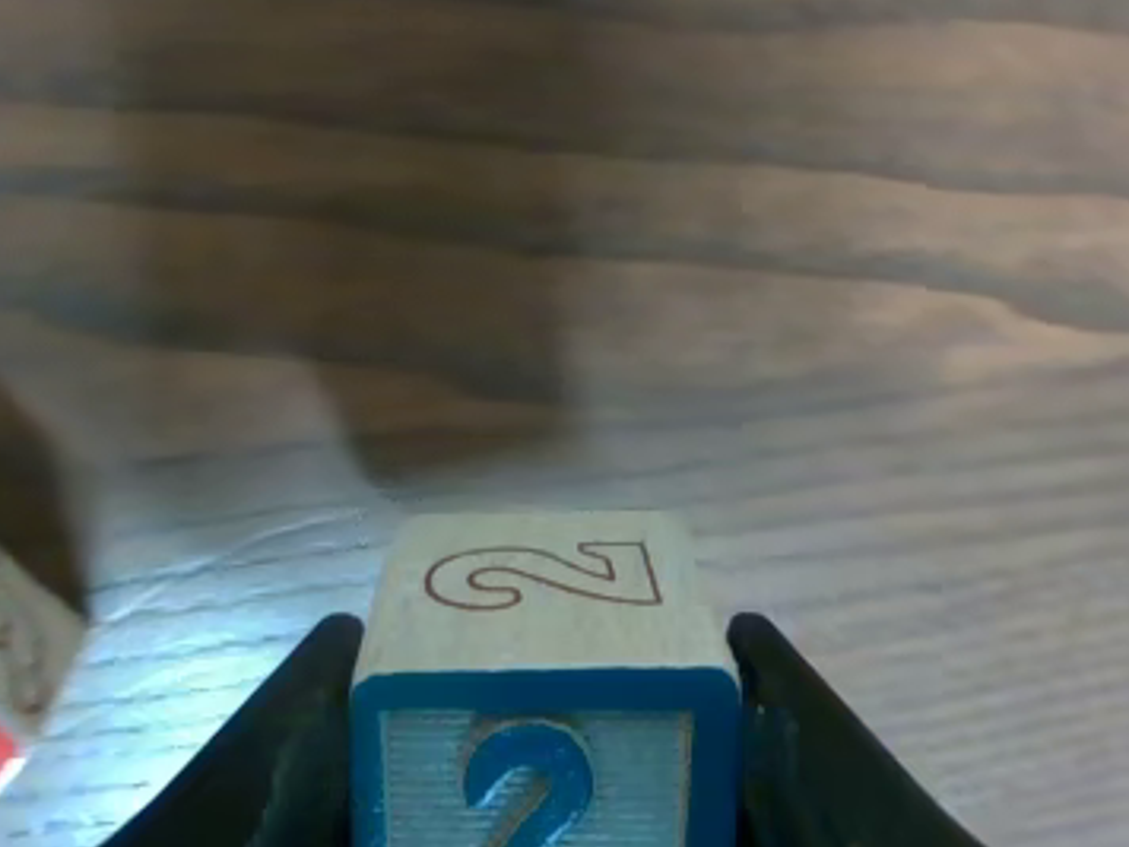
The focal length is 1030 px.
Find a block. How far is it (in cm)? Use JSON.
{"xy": [543, 680], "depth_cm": 7.6}
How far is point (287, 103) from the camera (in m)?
0.130
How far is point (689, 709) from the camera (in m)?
0.077
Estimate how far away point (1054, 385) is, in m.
0.159
